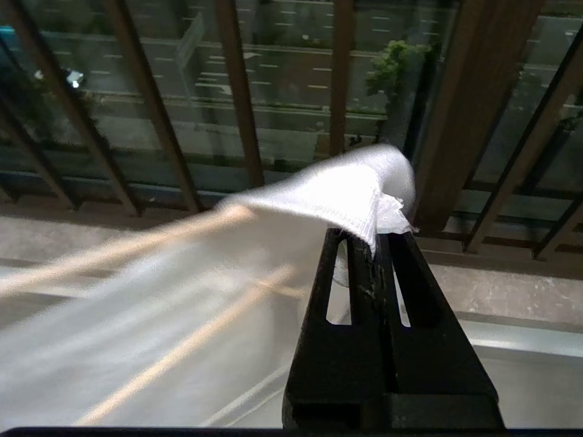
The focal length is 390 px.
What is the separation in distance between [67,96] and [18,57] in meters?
0.071

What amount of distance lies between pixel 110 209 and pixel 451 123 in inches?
25.27

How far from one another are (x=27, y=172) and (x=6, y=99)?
19.0cm

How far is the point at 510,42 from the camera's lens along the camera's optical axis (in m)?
0.416

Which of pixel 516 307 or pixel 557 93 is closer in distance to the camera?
pixel 557 93

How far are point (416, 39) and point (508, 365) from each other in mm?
746

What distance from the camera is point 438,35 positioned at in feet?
1.437

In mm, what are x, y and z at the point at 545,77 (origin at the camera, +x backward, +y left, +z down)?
(-445, -307, -172)

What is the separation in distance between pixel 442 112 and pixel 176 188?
49.4 cm

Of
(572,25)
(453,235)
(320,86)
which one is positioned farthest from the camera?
(453,235)

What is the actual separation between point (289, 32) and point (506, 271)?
545 millimetres

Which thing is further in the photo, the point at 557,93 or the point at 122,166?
the point at 122,166

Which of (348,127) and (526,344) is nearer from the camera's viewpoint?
(348,127)

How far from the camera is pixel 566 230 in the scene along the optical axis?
60.0 cm

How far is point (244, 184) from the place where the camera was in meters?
0.722

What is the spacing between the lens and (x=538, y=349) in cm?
78.2

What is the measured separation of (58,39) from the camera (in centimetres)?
53.9

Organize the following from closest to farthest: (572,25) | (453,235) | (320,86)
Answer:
(572,25) → (320,86) → (453,235)

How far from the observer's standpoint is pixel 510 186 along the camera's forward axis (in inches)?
21.80

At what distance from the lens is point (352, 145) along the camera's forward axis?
1.940 feet

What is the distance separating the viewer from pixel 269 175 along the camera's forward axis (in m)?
0.673

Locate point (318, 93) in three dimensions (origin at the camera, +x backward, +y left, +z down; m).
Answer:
(-0.533, -0.037, -0.170)

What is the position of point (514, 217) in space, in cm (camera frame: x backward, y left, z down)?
(-64.2, -38.5, -0.2)
